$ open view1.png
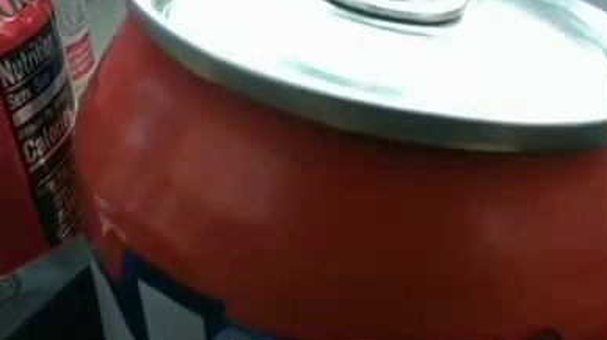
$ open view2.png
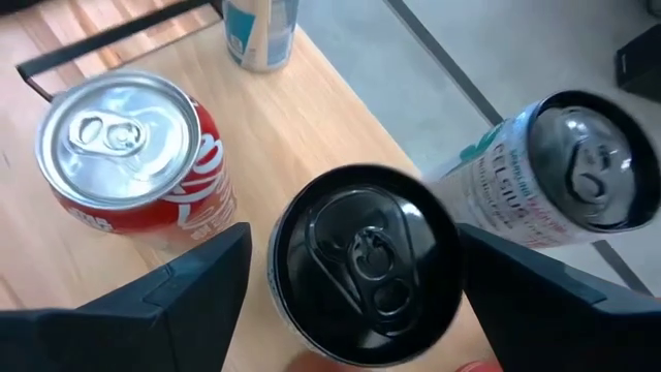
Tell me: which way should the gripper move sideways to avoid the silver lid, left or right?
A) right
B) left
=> A
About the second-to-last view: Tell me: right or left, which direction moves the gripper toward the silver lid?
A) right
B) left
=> A
